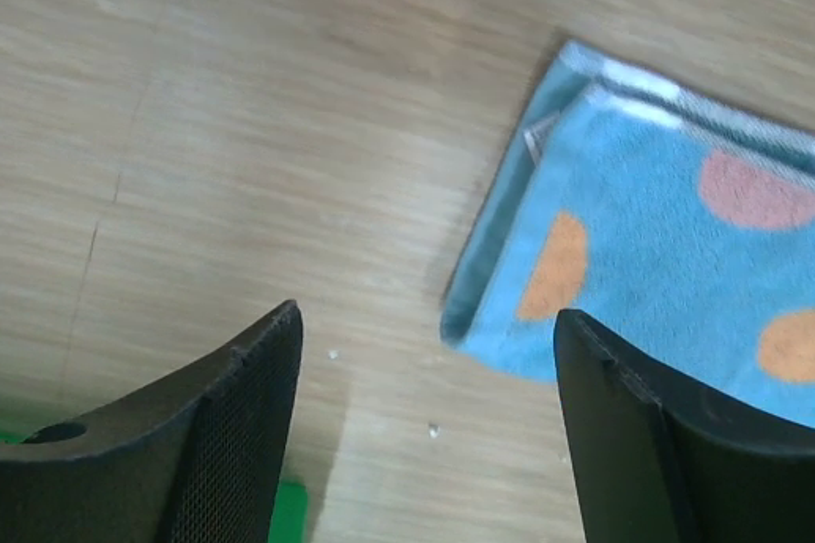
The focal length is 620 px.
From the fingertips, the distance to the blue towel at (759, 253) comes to 14.7 centimeters.
